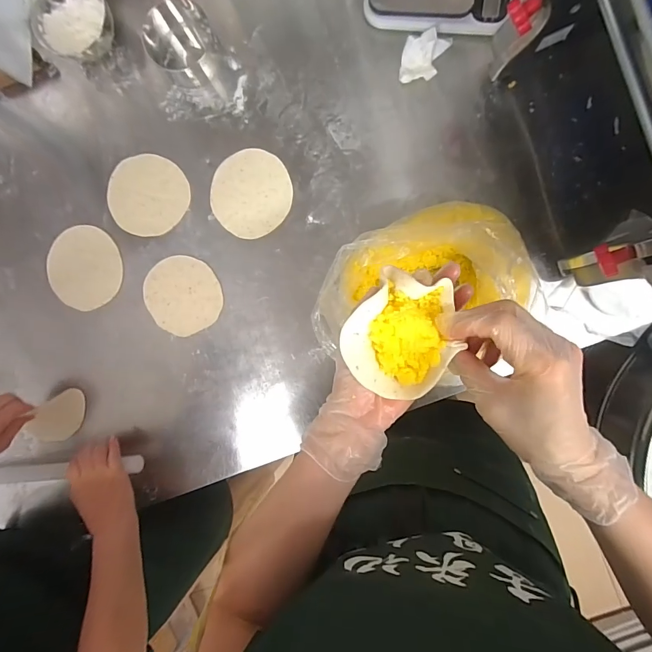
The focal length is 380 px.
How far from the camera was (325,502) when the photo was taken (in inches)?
13.29

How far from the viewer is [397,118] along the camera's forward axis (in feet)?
1.76

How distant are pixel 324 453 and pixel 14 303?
60.9cm

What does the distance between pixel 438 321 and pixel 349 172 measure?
1.105 feet

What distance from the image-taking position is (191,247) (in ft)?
1.93

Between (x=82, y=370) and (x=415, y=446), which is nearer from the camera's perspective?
(x=415, y=446)

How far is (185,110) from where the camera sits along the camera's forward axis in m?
0.57

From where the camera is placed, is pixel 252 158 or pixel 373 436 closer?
pixel 373 436

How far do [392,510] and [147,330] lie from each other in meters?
0.45

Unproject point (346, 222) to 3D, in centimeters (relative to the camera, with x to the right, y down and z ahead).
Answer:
(3.0, -15.3, 55.8)

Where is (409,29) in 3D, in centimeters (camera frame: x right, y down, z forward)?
(11.4, -40.3, 51.2)

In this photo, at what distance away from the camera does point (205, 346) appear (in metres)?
0.60

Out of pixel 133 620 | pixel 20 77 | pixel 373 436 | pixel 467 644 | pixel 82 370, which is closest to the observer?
pixel 467 644

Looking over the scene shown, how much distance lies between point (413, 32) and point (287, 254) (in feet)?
1.12

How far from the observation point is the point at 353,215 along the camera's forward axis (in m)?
0.56

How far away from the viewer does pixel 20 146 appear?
58.6 cm

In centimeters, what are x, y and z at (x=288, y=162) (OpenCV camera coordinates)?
(-5.6, -24.3, 56.0)

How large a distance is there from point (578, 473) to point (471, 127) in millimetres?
477

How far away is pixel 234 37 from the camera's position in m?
0.56

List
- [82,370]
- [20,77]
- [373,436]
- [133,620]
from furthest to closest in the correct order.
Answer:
[82,370] → [20,77] → [133,620] → [373,436]

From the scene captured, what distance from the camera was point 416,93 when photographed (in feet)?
1.75

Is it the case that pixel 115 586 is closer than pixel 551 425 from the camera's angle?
No

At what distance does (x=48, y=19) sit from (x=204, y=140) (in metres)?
0.27
